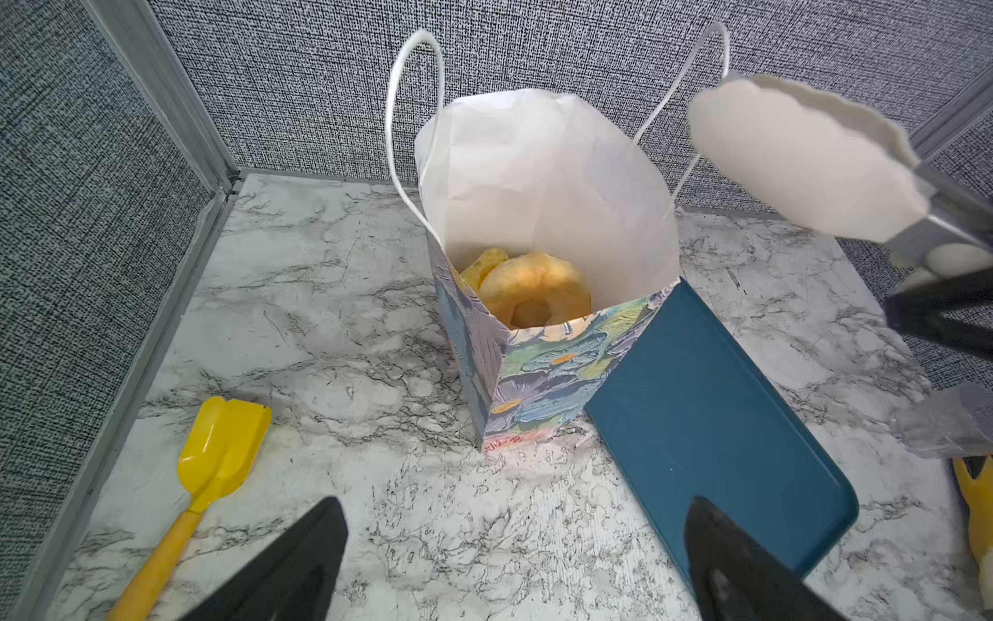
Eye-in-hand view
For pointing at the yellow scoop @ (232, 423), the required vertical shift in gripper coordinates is down.
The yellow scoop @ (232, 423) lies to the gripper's left.
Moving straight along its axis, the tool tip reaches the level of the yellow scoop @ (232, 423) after 216 mm.
